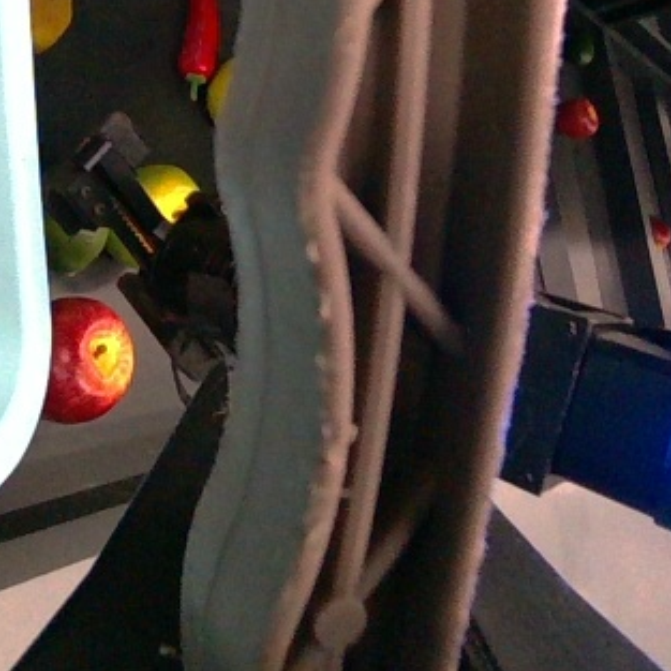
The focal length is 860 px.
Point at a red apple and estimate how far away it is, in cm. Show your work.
Location: (93, 344)
Endpoints: (86, 420), (96, 301)
Size in pixels = √((96 − 86)² + (420 − 301)²) = 119 px
Real size ≈ 7.3 cm
Distance = focal length × real size ÷ size in pixels = 860 × 7.3 ÷ 119 = 52.8 cm
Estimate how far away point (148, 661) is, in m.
0.063
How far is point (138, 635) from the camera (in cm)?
6.4
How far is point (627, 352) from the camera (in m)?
0.283
